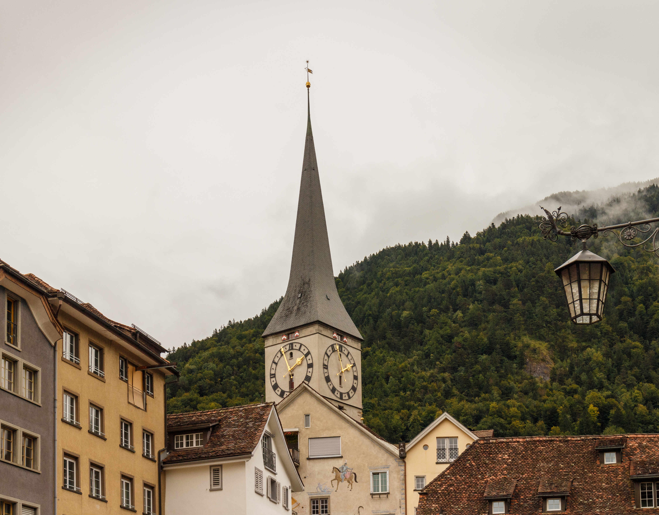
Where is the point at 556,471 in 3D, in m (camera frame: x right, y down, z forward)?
(9.85, 9.31, 46.28)

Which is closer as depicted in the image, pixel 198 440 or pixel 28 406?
pixel 28 406

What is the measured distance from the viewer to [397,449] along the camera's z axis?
200 ft

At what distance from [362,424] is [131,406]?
24.2 m

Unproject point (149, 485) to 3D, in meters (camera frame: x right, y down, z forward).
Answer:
(-7.29, 9.27, 43.25)

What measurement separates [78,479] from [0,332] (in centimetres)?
643

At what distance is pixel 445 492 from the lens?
4659cm

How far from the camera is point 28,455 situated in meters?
34.8

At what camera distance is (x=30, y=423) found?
35.1 metres

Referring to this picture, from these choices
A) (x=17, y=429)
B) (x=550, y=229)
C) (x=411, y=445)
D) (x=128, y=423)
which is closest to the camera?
(x=550, y=229)

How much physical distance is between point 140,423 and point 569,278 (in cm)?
3313

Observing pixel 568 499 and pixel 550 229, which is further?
pixel 568 499

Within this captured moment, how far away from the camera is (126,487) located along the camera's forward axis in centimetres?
4141

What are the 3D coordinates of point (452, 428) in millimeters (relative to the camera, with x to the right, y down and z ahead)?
(6860, 9503, 59250)

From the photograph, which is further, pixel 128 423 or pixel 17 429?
pixel 128 423

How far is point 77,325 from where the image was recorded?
39.3 meters

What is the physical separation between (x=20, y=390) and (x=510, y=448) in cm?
2355

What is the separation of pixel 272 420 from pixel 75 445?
11.2 metres

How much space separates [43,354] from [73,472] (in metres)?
4.37

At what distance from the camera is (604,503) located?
43.7 meters

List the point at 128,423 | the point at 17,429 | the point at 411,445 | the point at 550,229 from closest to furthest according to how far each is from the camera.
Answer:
the point at 550,229 → the point at 17,429 → the point at 128,423 → the point at 411,445

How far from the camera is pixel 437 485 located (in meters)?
47.1

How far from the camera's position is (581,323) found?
12562mm
